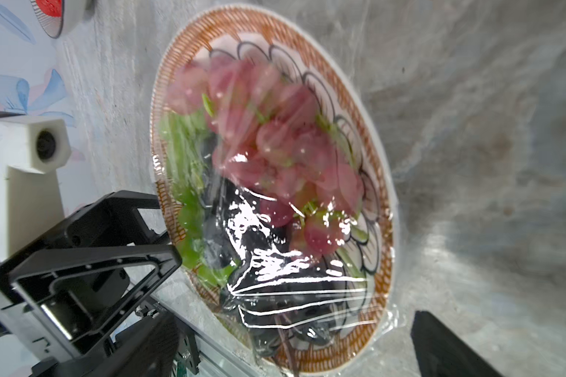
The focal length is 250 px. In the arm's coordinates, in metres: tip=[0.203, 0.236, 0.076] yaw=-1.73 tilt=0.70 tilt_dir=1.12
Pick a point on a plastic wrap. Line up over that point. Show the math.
Plastic wrap: at (271, 167)
Spot straight below the gripper: (344, 281)
Gap right in the image: about -0.032 m
Gap up in the image: about 0.050 m
Image right, in the arm's axes = (cos(yaw), sin(yaw)) = (cos(-1.73), sin(-1.73)) = (-0.159, -0.987)
Image up, in the arm's axes = (-sin(yaw), cos(yaw)) = (0.987, -0.159)
Move = gap right * image right + gap up * image up = -0.032 * (-0.159, -0.987) + 0.050 * (0.987, -0.159) = (0.054, 0.024) m
Target = tip + move = (0.203, 0.236) + (0.054, 0.024) = (0.257, 0.260) m
Length of the move = sqrt(0.054^2 + 0.024^2) = 0.059 m
Lined up already (within 0.02 m)? 0.059 >= 0.02, so no
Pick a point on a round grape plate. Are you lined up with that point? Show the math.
Round grape plate: at (237, 31)
Spot straight below the gripper: (344, 281)
Gap right in the image: about -0.061 m
Gap up in the image: about 0.109 m
Image right, in the arm's axes = (cos(yaw), sin(yaw)) = (cos(-1.73), sin(-1.73)) = (-0.159, -0.987)
Image up, in the arm's axes = (-sin(yaw), cos(yaw)) = (0.987, -0.159)
Move = gap right * image right + gap up * image up = -0.061 * (-0.159, -0.987) + 0.109 * (0.987, -0.159) = (0.117, 0.043) m
Target = tip + move = (0.203, 0.236) + (0.117, 0.043) = (0.320, 0.279) m
Length of the move = sqrt(0.117^2 + 0.043^2) = 0.125 m
Lined up (within 0.02 m)? 0.125 >= 0.02, so no
